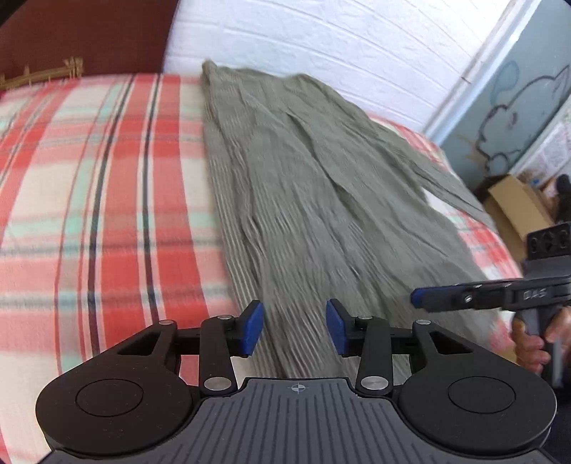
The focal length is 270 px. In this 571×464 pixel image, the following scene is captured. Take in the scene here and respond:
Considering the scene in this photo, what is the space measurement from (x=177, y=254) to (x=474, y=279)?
40.5cm

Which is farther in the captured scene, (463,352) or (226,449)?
(463,352)

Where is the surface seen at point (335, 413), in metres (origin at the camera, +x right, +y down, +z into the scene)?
(0.009, 0.040, 0.052)

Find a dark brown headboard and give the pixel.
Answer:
(89,32)

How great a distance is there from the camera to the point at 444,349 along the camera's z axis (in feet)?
0.247

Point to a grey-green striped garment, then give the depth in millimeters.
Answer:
(303, 186), 308 millimeters

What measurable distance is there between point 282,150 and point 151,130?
0.177 metres

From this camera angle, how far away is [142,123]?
0.950 ft

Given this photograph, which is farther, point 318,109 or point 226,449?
point 318,109

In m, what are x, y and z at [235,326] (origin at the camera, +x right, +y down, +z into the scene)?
(-0.024, 0.035, 0.103)

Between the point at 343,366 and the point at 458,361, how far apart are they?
0.499 feet

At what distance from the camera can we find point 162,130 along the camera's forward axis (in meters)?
0.295

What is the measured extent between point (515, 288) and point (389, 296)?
13.3cm

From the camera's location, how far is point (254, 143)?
324 millimetres

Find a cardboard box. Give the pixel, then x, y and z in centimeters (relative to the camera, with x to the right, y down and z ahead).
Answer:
(517, 207), at (91.1, -13.9, 81.1)

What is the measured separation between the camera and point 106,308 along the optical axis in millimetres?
159

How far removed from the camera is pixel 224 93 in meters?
0.370

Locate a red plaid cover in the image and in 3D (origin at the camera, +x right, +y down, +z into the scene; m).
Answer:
(106, 186), at (-0.192, -0.056, 0.218)

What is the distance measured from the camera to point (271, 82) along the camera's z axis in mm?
448

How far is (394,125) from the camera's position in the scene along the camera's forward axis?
0.627 m

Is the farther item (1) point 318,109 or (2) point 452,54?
(2) point 452,54
